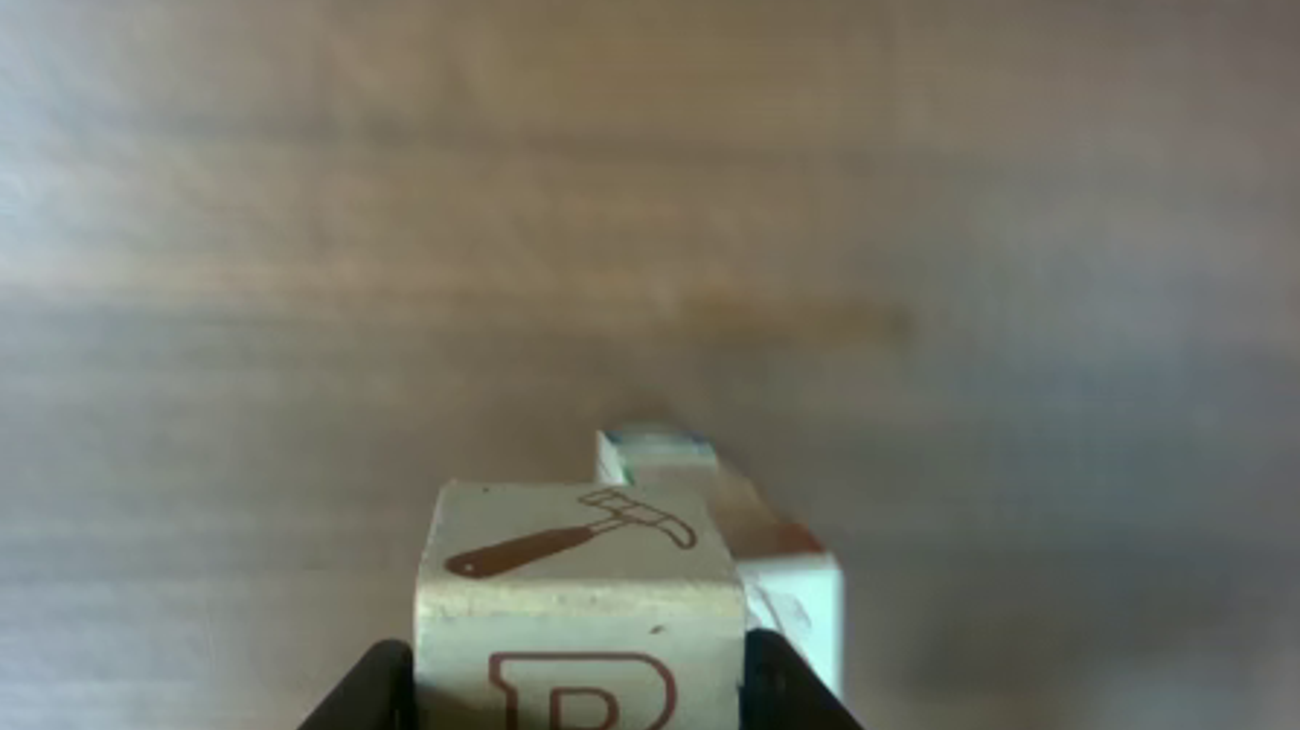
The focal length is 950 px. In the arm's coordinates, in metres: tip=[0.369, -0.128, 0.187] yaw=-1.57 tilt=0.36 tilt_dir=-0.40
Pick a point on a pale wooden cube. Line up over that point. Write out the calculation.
Pale wooden cube: pixel (580, 594)
Going straight down, the gripper lands at: (568, 685)
Gap right in the image ~ 0.000 m
Gap up in the image ~ 0.012 m
Image right, in the arm's axes = (cos(yaw), sin(yaw)) = (cos(-1.57), sin(-1.57)) = (0.001, -1.000)
Image up, in the arm's axes = (-sin(yaw), cos(yaw)) = (1.000, 0.001)
Move = gap right * image right + gap up * image up = 0.000 * (0.001, -1.000) + 0.012 * (1.000, 0.001) = (0.012, 0.000) m
Target = tip + move = (0.369, -0.128) + (0.012, 0.000) = (0.381, -0.128) m
Length of the move = sqrt(0.012**2 + 0.000**2) = 0.012 m
Lined up already (within 0.02 m)? 0.012 < 0.02, so yes
